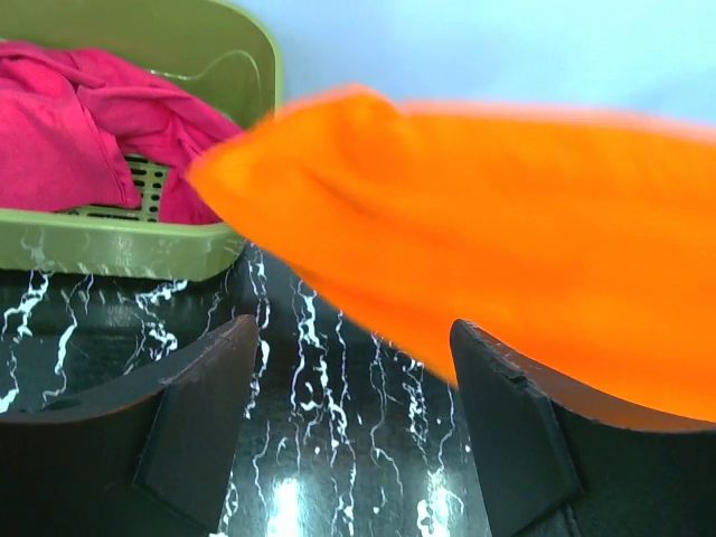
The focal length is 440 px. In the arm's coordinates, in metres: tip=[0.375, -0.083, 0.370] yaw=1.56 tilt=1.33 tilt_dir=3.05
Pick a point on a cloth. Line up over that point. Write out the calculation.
Cloth: at (78, 109)
Going straight down, the gripper lands at: (241, 429)
Gap right in the picture ≈ -0.201 m
Gap up in the picture ≈ 0.272 m
Picture right, in the arm's axes = (cos(yaw), sin(yaw)) = (cos(1.56), sin(1.56)) = (0.011, 1.000)
Picture up, in the arm's axes = (-sin(yaw), cos(yaw)) = (-1.000, 0.011)
Move = gap right × picture right + gap up × picture up = -0.201 × (0.011, 1.000) + 0.272 × (-1.000, 0.011) = (-0.274, -0.198) m
Goal = tip + move = (0.375, -0.083) + (-0.274, -0.198) = (0.101, -0.281) m
Length of the move = √((-0.274)² + (-0.198)²) = 0.338 m
Lined up before the move (within 0.02 m)? 0.338 ≥ 0.02, so no
